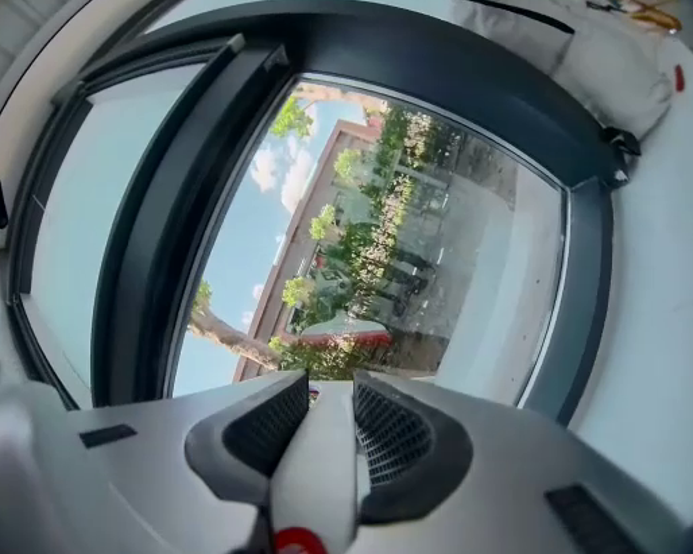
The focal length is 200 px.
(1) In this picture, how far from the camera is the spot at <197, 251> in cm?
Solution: Roughly 25.4 cm.
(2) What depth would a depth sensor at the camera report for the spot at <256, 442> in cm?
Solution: Roughly 6.1 cm.
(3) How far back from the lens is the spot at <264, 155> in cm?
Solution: Roughly 29.2 cm.
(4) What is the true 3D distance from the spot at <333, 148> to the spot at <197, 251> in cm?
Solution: Roughly 27.3 cm.
